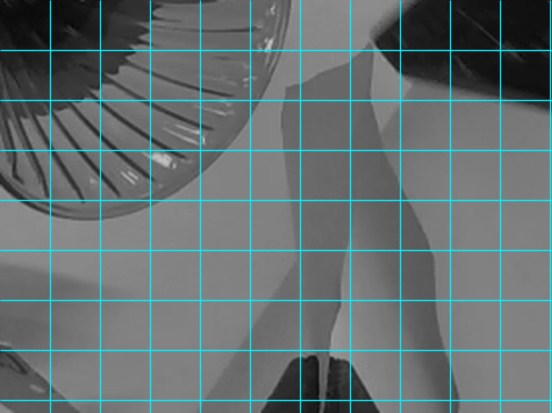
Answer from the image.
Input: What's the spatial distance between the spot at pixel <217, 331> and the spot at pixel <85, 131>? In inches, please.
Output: That's roughly 16.7 inches.
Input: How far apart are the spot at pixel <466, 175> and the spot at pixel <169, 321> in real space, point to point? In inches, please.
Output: Roughly 10.8 inches.
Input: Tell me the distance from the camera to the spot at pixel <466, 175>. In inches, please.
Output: It's 26.0 inches away.
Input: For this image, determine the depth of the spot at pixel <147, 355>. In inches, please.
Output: 24.1 inches or so.
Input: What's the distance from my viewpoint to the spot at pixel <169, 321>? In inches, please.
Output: 23.9 inches, roughly.
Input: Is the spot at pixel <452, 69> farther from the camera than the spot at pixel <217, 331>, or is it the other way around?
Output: The spot at pixel <217, 331> sits farther back.
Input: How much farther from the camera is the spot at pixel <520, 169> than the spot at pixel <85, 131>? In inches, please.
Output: It's 14.8 inches deeper.
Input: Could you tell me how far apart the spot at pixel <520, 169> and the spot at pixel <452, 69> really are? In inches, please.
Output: The distance is about 19.9 inches.
